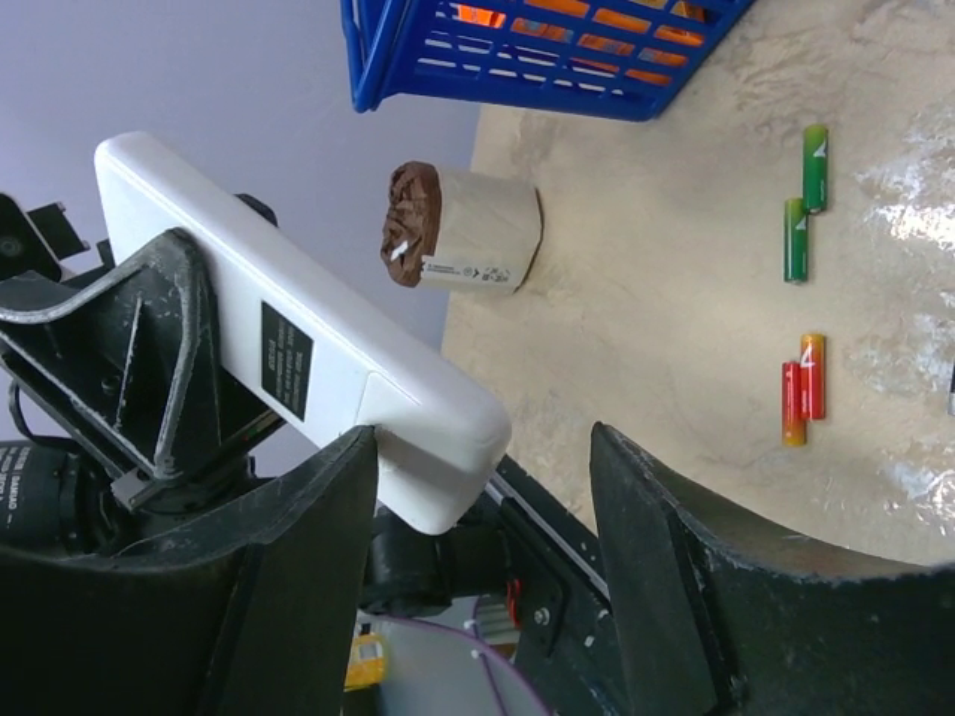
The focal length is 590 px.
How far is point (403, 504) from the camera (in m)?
0.158
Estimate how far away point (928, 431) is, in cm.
24.8
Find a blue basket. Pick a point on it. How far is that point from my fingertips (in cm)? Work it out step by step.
Where the fingertips would meet: at (483, 437), depth ≈ 14.9 cm
Blue basket: at (578, 60), depth ≈ 35.0 cm
Ahead = object depth − fingertip depth = 35.0 − 14.9 = 20.1 cm
Right of the fingertips ≈ 5.5 cm
Down from the fingertips ≈ -20.2 cm
Total distance = √(ahead² + right² + down²) = √(20.1² + 5.5² + (-20.2)²) = 29.0 cm
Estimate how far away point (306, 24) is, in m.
0.612
